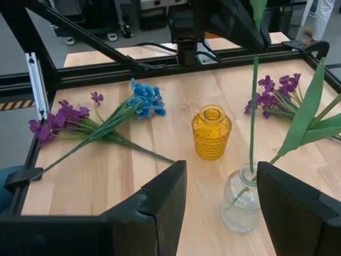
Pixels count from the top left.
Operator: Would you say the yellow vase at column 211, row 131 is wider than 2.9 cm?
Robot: Yes
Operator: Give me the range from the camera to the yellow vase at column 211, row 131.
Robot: 0.396 m
